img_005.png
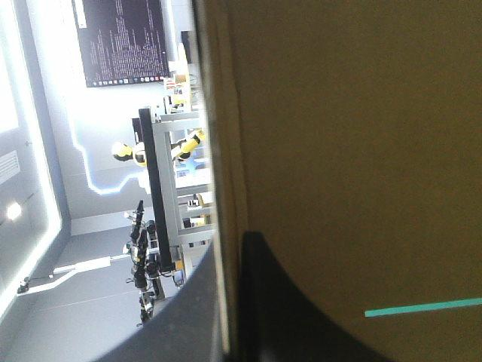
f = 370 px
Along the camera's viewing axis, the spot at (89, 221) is 16.8 feet out.
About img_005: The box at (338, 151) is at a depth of 0.5 feet.
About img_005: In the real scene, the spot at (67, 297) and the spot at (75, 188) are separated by 5.0 feet, point to point.
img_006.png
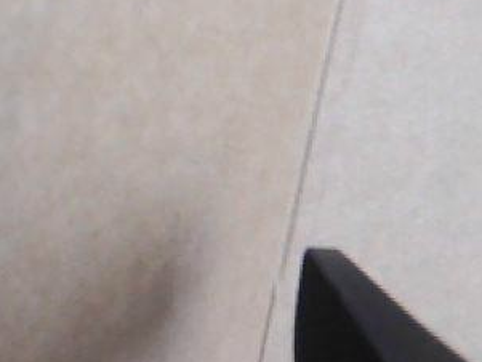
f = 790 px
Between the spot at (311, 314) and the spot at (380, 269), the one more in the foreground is the spot at (311, 314).
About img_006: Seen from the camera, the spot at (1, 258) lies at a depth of 0.3 feet.
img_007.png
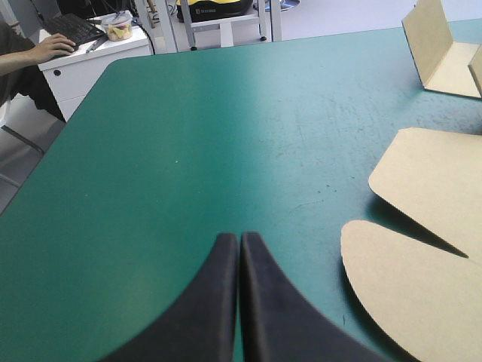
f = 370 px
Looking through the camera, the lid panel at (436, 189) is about 1.2 feet away.
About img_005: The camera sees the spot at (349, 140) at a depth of 0.5 feet.
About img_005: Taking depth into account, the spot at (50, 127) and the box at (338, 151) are 17.0 feet apart.
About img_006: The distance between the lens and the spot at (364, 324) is 0.3 feet.
